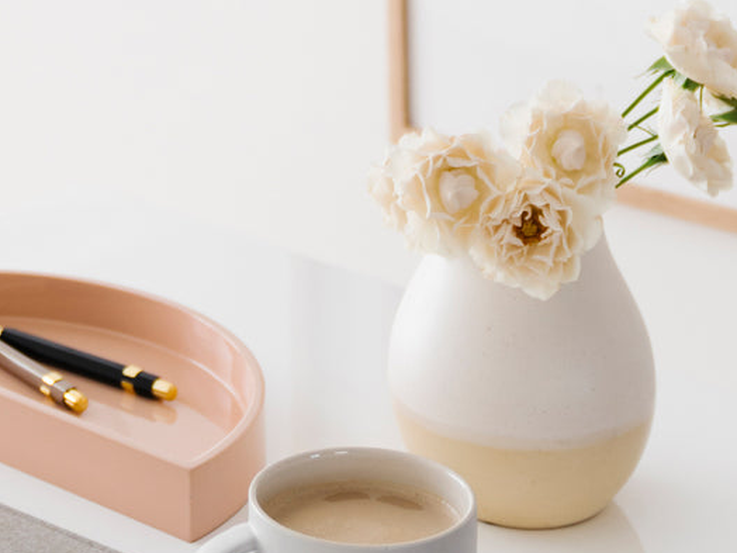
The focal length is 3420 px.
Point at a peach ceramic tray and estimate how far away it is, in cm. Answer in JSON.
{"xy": [24, 425], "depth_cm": 142.9}
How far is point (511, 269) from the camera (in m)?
1.331
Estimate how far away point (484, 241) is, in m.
1.331
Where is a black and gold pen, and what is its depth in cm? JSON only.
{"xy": [83, 363], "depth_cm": 149.8}
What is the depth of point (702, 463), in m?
1.443
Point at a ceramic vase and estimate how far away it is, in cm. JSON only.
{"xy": [523, 387], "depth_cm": 136.3}
